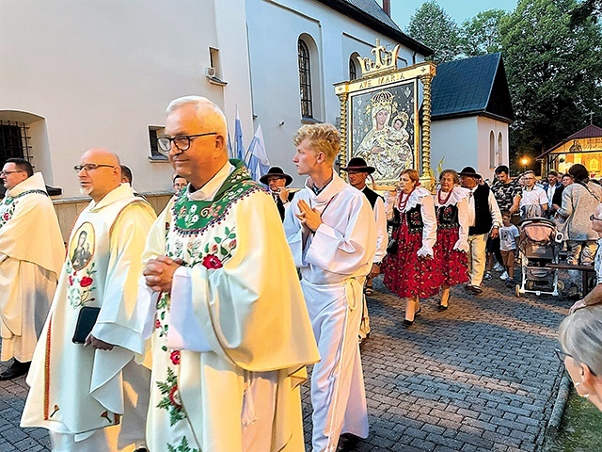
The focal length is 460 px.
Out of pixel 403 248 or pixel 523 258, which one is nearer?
pixel 403 248

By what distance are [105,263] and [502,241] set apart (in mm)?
7660

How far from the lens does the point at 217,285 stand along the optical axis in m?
1.82

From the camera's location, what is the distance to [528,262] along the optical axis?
770 cm

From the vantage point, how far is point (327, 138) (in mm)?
2967

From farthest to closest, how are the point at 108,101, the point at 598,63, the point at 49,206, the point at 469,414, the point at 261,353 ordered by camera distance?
the point at 598,63
the point at 108,101
the point at 49,206
the point at 469,414
the point at 261,353

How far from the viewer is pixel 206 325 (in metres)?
1.79

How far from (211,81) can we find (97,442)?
33.5 feet

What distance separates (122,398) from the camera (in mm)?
2859

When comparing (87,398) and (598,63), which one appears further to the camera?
(598,63)

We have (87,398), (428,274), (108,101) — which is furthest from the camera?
(108,101)

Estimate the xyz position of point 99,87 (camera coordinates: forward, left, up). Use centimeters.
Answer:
(927, 409, 281)

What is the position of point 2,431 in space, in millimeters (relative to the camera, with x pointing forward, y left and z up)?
(3713, 2426, -1669)

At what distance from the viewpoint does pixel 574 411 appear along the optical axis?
12.2 feet

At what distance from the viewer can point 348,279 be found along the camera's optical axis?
10.1 ft

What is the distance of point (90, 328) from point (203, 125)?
1554mm

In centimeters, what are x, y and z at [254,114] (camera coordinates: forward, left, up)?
(1523, 155, 371)

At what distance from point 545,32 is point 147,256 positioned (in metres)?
38.2

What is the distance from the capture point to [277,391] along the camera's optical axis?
6.86 ft

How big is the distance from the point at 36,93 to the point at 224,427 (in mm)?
8419

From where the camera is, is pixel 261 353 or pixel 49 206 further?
pixel 49 206

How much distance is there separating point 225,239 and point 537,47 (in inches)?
1497

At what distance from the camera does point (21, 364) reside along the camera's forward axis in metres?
4.93
